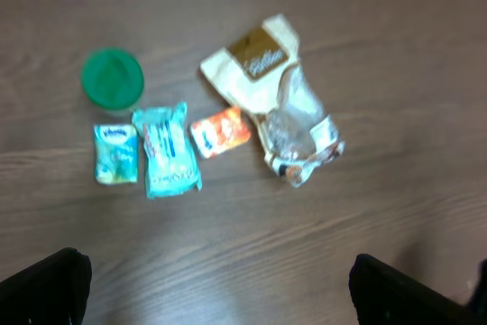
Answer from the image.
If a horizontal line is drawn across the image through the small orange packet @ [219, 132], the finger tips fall below it.
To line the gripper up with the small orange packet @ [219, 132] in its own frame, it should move 0.3 cm to the right and 6.6 cm down.
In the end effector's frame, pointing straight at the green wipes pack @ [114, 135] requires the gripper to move down.
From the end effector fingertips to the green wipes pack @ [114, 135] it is 31.0 cm.
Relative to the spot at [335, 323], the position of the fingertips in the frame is higher.
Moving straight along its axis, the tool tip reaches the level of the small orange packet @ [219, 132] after 30.6 cm.
